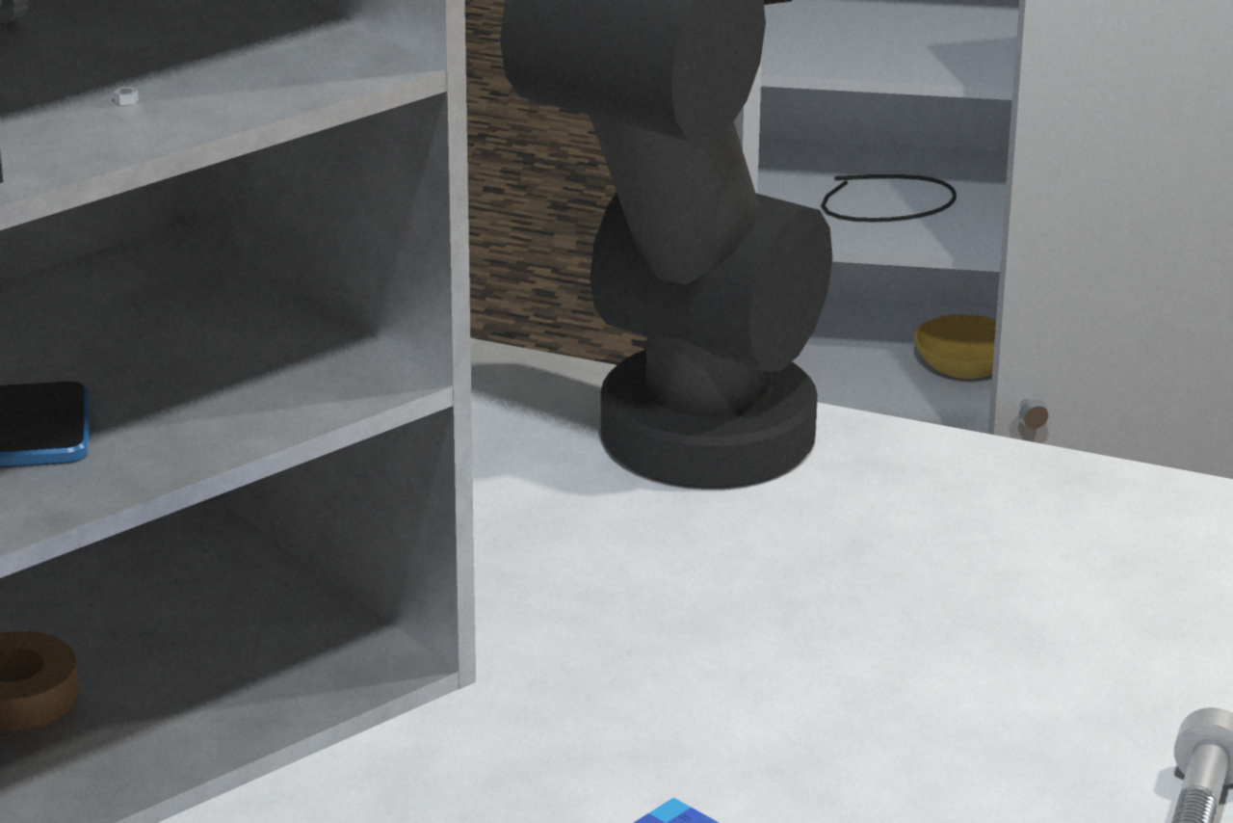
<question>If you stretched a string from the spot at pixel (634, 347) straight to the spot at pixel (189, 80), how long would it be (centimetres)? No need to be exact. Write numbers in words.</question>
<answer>two hundred forty-nine centimetres</answer>
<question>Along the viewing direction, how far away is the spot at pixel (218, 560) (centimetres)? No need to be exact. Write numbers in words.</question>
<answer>one hundred eighty centimetres</answer>
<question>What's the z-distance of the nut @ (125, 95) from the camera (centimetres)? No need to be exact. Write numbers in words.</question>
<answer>one hundred fifty centimetres</answer>
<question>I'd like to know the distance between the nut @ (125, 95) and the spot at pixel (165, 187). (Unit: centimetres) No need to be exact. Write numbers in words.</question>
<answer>twenty-seven centimetres</answer>
